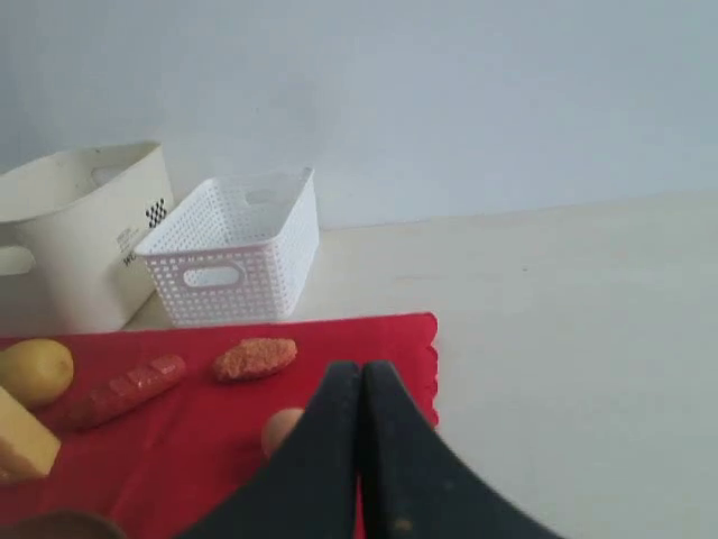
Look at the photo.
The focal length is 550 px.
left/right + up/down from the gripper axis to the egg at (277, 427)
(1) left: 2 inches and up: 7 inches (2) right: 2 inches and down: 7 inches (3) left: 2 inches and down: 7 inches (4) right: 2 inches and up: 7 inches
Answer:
3
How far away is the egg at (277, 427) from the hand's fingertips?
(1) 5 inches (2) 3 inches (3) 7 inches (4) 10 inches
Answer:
4
